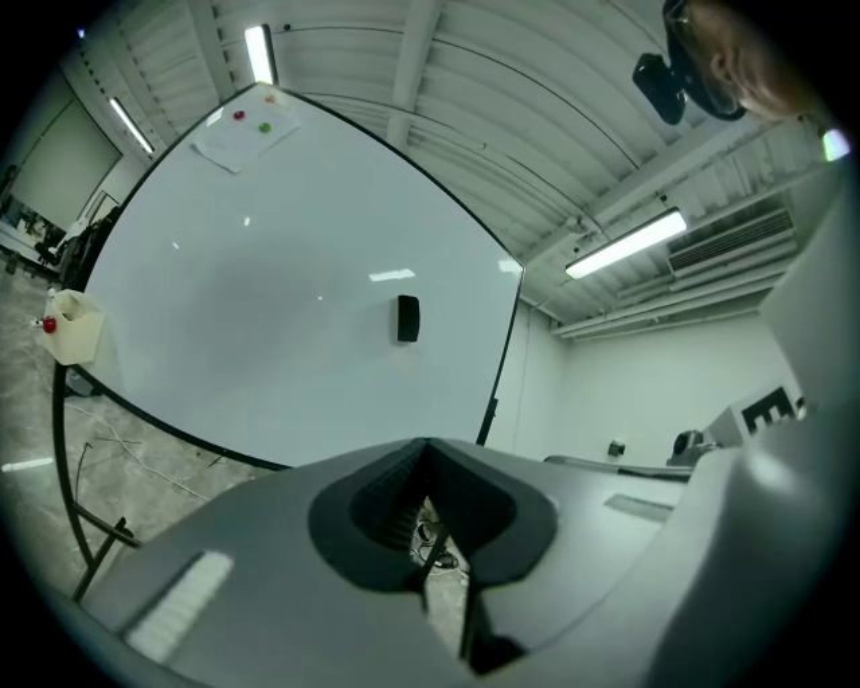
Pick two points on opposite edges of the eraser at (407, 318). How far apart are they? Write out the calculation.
Actual size ≈ 10.7 cm
Edge pixels: (407, 296), (407, 343)
Apparent size = 343 - 296 = 47 px
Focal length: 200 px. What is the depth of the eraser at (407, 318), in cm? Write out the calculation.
Depth = focal length * actual size / apparent size = 200 * 10.7 / 47 = 45.5 cm
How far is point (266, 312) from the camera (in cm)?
31.5
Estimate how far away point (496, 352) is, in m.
0.666
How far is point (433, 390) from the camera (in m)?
0.522
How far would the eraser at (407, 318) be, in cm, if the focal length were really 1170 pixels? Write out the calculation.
Depth = focal length * actual size / apparent size = 1170 * 10.7 / 47 = 266.4 cm
